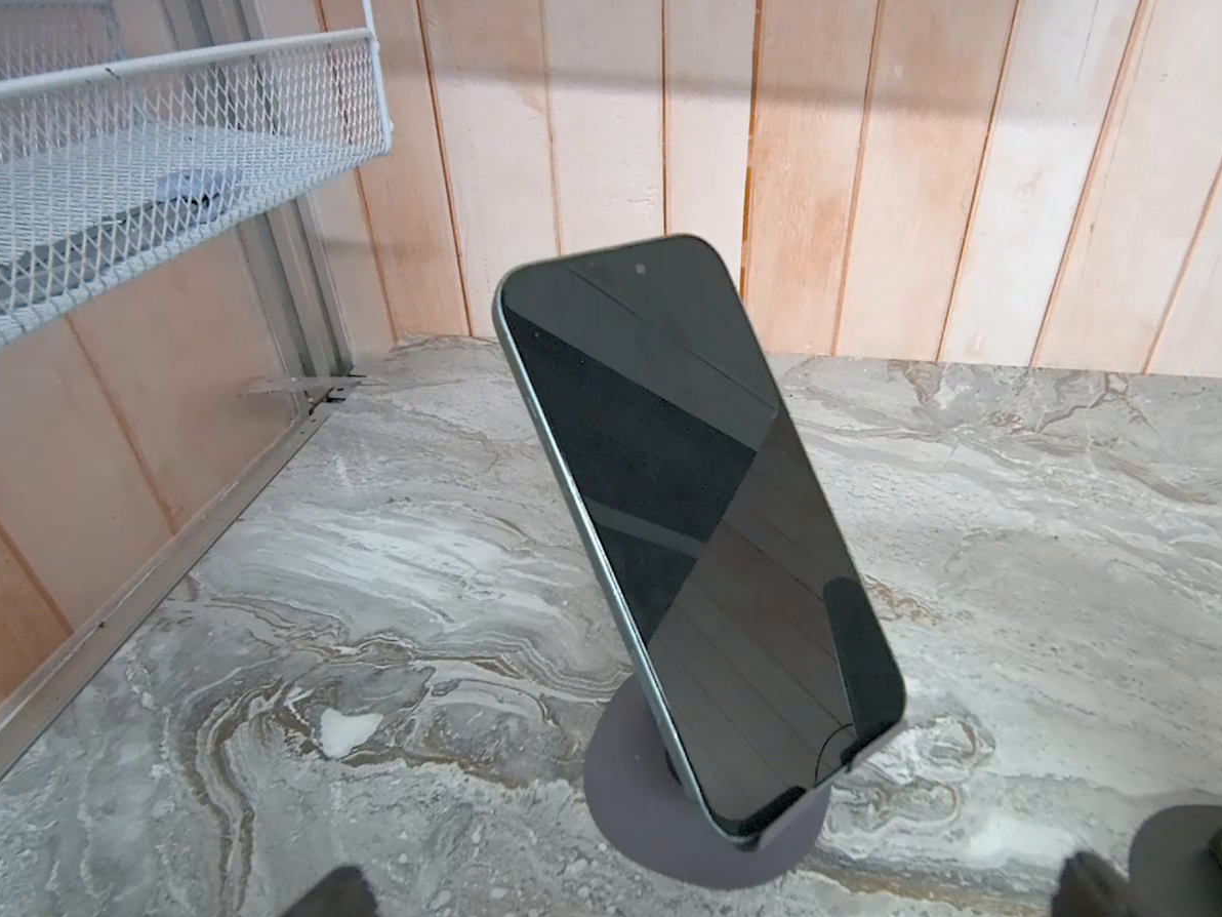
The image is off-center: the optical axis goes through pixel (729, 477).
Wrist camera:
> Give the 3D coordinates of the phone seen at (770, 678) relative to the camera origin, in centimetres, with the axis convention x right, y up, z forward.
(1.5, -4.3, 18.1)
